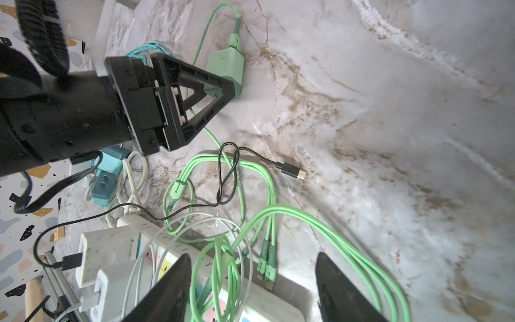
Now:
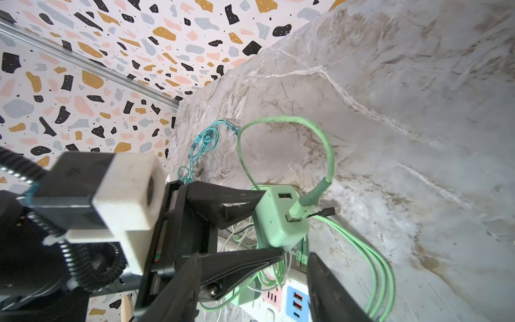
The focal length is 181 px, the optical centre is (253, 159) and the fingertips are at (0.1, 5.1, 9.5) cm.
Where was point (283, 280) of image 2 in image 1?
[238, 312]
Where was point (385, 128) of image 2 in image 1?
[434, 72]
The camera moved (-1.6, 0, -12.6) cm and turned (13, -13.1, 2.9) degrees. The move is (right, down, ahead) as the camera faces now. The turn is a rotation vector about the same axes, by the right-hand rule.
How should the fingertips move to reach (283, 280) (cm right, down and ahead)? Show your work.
Same point in image 1: (238, 312)
Lens distortion: small
Corrected for the turn = (238, 312) rotated by (-13, 13.1, -2.9) degrees = (293, 404)
Shift in y = 404 − 280 = 124 px
Pixels from centre = 404 − 159 = 245 px
Depth = (focal length × move down − pixels from centre × move ahead) / shift = (181 × 0 − 245 × (-12.6)) / 124 = (0 − (-3087)) / 124 = 3087 / 124 = 24.9 cm
Right of the camera ≈ 4.2 cm
Down from the camera ≈ 15.6 cm
Offset = (right, down, depth) − fingertips = (4.2, 15.6, 24.9) − (0.1, 5.1, 9.5) = (4.1, 10.5, 15.4) cm
If I closed now, would that point be between the fingertips? no
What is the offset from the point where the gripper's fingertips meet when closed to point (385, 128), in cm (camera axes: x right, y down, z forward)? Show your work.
Same point in image 1: (434, 72)
Lens distortion: small
Corrected for the turn = (434, 72) rotated by (-13, 13.1, -2.9) degrees = (510, 89)
Shift in x = 510 − 385 = 125 px
Pixels from centre = 510 − 253 = 257 px
Depth = (focal length × move right − pixels from centre × move ahead) / shift = (181 × (-1.6) − 257 × (-12.6)) / 125 = (-289.6 − (-3238.2)) / 125 = 2948.6 / 125 = 23.6 cm
Right of the camera ≈ 17.3 cm
Down from the camera ≈ -3.9 cm
Offset = (right, down, depth) − fingertips = (17.3, -3.9, 23.6) − (0.1, 5.1, 9.5) = (17.2, -9.0, 14.1) cm
If I closed now, would that point be between the fingertips? no
